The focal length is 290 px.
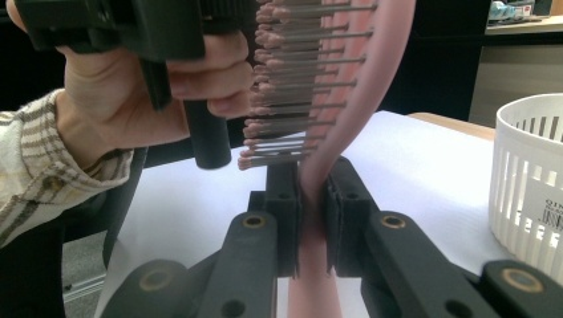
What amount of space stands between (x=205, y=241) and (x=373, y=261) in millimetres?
244

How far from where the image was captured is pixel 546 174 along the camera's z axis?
0.573ft

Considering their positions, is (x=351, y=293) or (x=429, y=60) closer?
(x=351, y=293)

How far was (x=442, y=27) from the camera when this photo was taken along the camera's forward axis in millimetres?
1099

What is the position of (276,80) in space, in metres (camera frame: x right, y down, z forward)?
(-0.001, -0.021, 0.079)

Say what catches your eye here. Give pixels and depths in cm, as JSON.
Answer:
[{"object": "basket wall", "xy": [549, 211], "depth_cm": 17.8}]

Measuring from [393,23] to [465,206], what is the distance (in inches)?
10.95

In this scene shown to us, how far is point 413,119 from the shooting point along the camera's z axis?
20.78 inches

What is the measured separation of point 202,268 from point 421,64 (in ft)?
4.240

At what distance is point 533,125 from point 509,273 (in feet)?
0.862

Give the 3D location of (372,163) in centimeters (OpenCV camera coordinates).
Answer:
(12.4, 0.7, 39.3)

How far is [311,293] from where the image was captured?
84 mm

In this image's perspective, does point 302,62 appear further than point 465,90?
No

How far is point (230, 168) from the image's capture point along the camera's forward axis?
1.473ft

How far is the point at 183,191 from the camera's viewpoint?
1.316 feet

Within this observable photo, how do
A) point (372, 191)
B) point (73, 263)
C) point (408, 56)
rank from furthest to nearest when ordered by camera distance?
1. point (73, 263)
2. point (408, 56)
3. point (372, 191)

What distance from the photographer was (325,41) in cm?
7.4

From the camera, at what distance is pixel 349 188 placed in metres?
0.080
